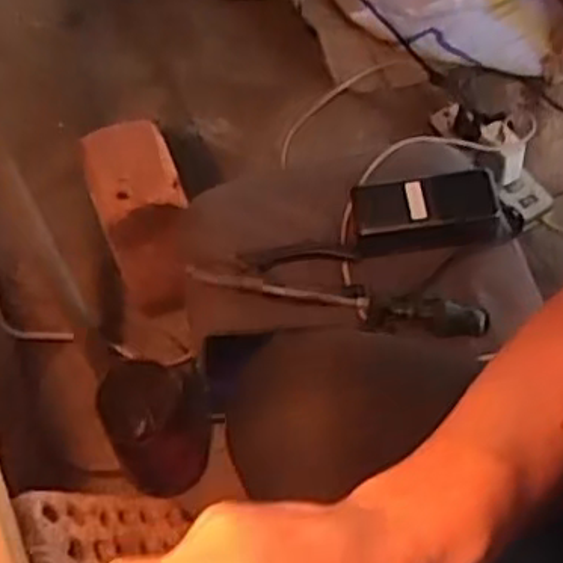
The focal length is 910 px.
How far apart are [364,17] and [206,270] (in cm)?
54.0

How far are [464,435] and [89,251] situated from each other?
83.1 centimetres

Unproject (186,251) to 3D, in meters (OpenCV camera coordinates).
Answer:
(-0.086, -0.028, 0.830)

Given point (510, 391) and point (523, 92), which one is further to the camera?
point (523, 92)

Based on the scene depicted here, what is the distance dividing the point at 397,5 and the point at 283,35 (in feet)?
0.59

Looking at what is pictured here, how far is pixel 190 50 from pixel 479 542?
95.8 cm

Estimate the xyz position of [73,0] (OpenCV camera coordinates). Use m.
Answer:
(-0.306, -0.411, 1.318)

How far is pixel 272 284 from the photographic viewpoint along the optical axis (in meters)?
0.80

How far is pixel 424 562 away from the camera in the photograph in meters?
0.36

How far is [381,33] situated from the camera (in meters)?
1.19

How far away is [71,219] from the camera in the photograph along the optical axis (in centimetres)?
115.4

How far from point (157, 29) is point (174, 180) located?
464 mm

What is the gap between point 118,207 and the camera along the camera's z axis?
894mm

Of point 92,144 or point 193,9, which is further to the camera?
point 193,9

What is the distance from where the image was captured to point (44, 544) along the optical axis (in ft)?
2.40

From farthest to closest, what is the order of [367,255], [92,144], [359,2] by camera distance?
[359,2] > [92,144] > [367,255]

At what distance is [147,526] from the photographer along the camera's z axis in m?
0.85

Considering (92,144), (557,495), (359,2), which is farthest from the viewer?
(359,2)

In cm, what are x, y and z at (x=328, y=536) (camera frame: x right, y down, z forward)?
(1.8, 9.5, 34.8)

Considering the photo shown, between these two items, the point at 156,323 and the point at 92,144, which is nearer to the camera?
the point at 92,144

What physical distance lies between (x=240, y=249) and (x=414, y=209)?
164 millimetres

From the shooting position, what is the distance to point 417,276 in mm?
829

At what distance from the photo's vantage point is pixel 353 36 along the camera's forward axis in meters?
1.19
